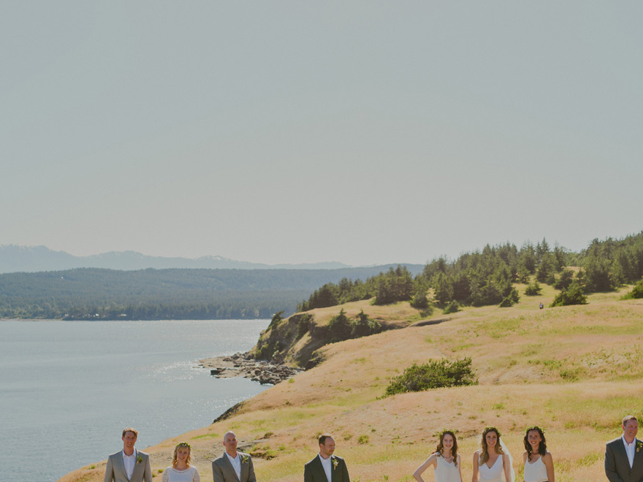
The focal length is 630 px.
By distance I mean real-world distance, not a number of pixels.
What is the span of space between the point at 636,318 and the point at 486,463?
2375 inches

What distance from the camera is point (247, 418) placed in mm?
48610

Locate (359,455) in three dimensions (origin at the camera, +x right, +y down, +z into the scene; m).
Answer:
(1.92, 10.81, 31.04)

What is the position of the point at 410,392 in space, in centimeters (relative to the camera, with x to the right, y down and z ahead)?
(691, 1180, 4776)

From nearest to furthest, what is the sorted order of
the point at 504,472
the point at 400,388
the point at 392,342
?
the point at 504,472, the point at 400,388, the point at 392,342

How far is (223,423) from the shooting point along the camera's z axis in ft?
168

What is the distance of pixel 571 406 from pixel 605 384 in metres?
7.05

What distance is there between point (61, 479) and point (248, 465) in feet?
90.8

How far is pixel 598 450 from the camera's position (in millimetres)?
23697

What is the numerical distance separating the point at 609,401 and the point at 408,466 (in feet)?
52.7

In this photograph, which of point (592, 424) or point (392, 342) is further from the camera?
point (392, 342)

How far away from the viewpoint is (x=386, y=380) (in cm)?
5735

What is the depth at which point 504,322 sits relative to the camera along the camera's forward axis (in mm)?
72398

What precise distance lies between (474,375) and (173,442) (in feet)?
82.7

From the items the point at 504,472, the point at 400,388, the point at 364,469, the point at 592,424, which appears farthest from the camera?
the point at 400,388

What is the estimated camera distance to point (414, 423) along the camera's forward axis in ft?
119

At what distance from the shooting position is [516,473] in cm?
2218

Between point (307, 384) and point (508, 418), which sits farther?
point (307, 384)

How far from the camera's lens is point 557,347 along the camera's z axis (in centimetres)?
5554

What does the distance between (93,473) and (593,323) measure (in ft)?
162

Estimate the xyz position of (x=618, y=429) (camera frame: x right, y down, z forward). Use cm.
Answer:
(1492, 949, 3028)

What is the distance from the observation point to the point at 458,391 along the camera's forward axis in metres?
42.9

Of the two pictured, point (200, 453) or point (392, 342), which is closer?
point (200, 453)
